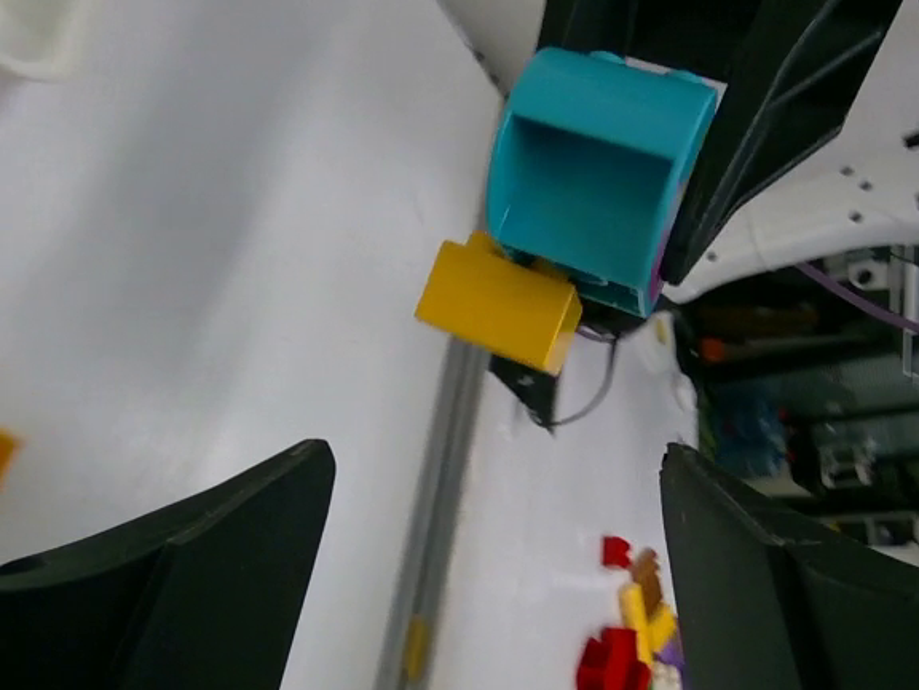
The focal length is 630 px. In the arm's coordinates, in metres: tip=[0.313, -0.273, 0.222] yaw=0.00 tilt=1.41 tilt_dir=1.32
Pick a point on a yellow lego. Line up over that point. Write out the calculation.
Yellow lego: at (504, 307)
Spot straight below the gripper: (80, 531)
Gap right in the picture ≈ -0.018 m (measured in the arm's xy plane; from this camera angle, the point appears right of the landing spot)
Gap up in the picture ≈ 0.027 m
Picture right, in the arm's axes = (cos(yaw), sin(yaw)) = (cos(0.00), sin(0.00)) = (1.000, 0.000)
Picture up, in the arm's axes = (-sin(yaw), cos(yaw)) = (0.000, 1.000)
Move = gap right * picture right + gap up * picture up = -0.018 * (1.000, 0.000) + 0.027 * (0.000, 1.000) = (-0.018, 0.027) m
Goal = tip + move = (0.313, -0.273) + (-0.018, 0.027) = (0.295, -0.246) m
Length of the move = sqrt((-0.018)^2 + 0.027^2) = 0.032 m
Lined up to begin with (within 0.02 m)? 0.032 >= 0.02, so no
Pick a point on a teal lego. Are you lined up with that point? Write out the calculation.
Teal lego: at (600, 134)
Spot straight below the gripper: (80, 531)
Gap right in the picture ≈ -0.041 m (measured in the arm's xy plane; from this camera angle, the point appears right of the landing spot)
Gap up in the picture ≈ 0.038 m
Picture right, in the arm's axes = (cos(yaw), sin(yaw)) = (cos(0.00), sin(0.00)) = (1.000, 0.000)
Picture up, in the arm's axes = (-sin(yaw), cos(yaw)) = (0.000, 1.000)
Move = gap right * picture right + gap up * picture up = -0.041 * (1.000, 0.000) + 0.038 * (0.000, 1.000) = (-0.041, 0.038) m
Goal = tip + move = (0.313, -0.273) + (-0.041, 0.038) = (0.272, -0.235) m
Length of the move = sqrt((-0.041)^2 + 0.038^2) = 0.056 m
Lined up (within 0.02 m)? 0.056 >= 0.02, so no
